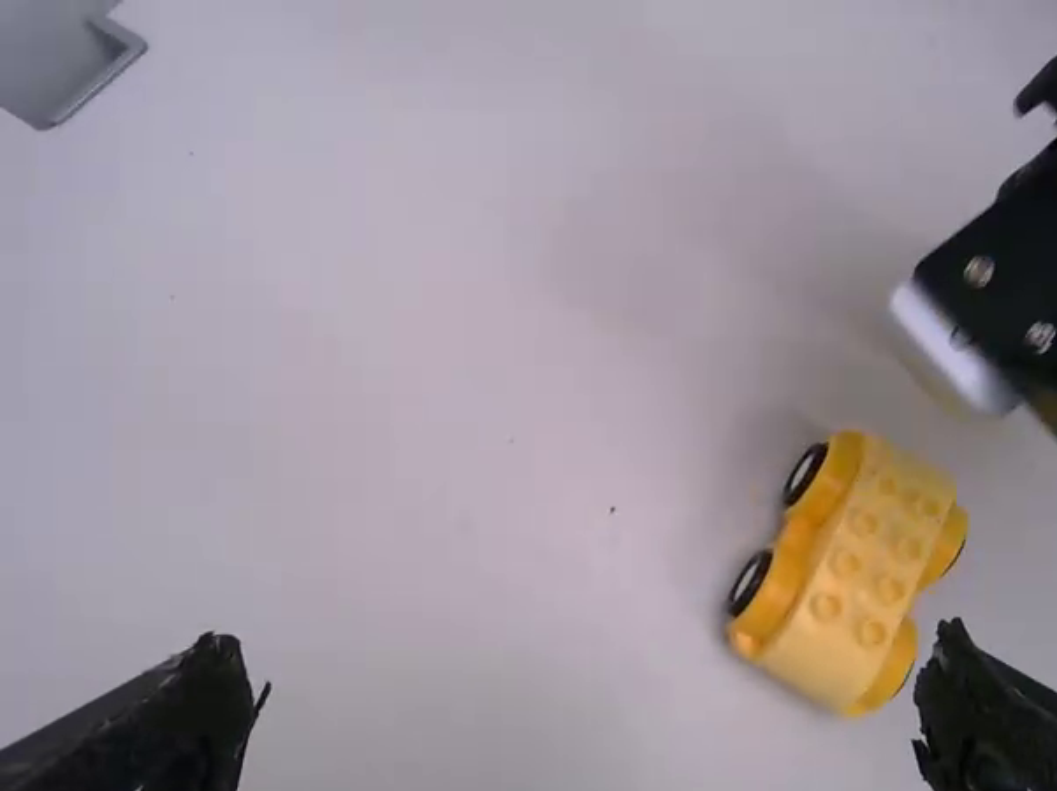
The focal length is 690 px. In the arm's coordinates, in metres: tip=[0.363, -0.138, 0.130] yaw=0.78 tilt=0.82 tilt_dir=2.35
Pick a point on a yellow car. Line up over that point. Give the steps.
Yellow car: pixel (876, 526)
Going straight down, the gripper lands at: (582, 687)
Offset right in the picture ≈ 0.099 m
Offset up in the picture ≈ 0.051 m
Picture right, in the arm's axes = (cos(yaw), sin(yaw)) = (cos(0.78), sin(0.78)) = (0.711, 0.703)
Picture up, in the arm's axes = (-sin(yaw), cos(yaw)) = (-0.703, 0.711)
Move = offset right × picture right + offset up × picture up = 0.099 × (0.711, 0.703) + 0.051 × (-0.703, 0.711) = (0.035, 0.106) m
Goal = tip + move = (0.363, -0.138) + (0.035, 0.106) = (0.398, -0.032) m
Distance to move = √(0.035² + 0.106²) = 0.112 m
Lined up to begin with (within 0.02 m)? 0.112 ≥ 0.02, so no
